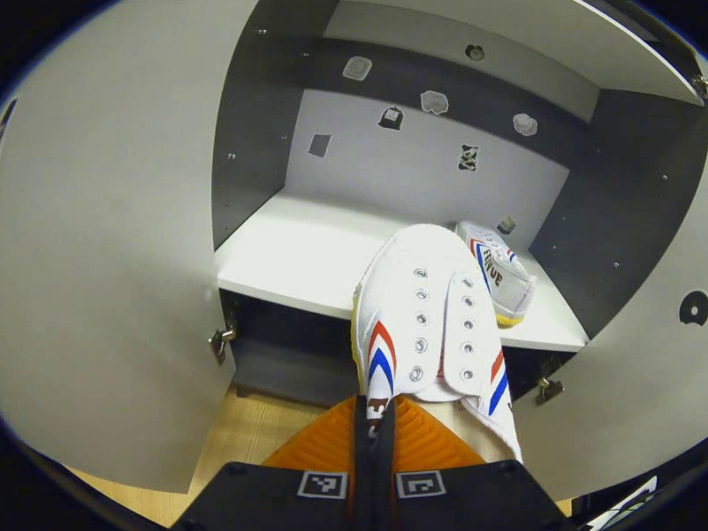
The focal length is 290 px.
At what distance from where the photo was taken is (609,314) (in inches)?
10.33

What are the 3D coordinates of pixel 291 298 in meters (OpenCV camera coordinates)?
(-0.057, 0.034, 0.251)

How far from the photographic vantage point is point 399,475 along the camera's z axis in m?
0.06

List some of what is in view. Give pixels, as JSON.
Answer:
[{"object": "held shoe", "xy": [424, 316]}]

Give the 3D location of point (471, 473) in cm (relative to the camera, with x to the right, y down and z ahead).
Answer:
(3.4, 7.0, 5.6)

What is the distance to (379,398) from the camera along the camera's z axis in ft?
0.38

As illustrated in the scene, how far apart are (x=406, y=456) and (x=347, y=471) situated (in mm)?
22

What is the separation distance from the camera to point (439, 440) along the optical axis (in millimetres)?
85

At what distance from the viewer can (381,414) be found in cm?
10.8

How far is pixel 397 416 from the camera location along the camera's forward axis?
105 mm

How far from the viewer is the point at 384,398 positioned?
0.12m

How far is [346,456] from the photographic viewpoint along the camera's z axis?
0.08m
